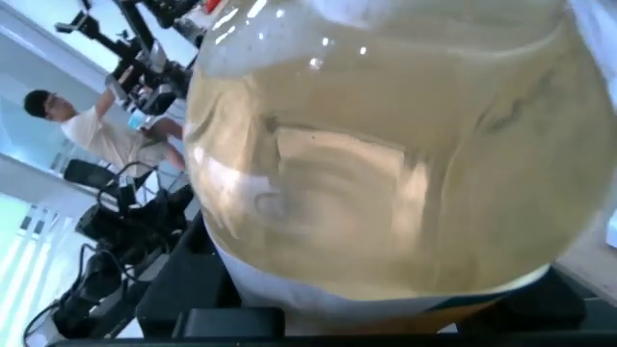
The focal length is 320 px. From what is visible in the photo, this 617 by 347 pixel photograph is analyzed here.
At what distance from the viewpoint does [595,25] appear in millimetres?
464

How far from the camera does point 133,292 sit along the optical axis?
595mm

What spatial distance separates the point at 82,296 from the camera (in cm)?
56.3

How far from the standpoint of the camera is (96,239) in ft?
1.871

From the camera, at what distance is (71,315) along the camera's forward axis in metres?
0.565

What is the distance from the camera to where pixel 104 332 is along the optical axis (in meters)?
0.580
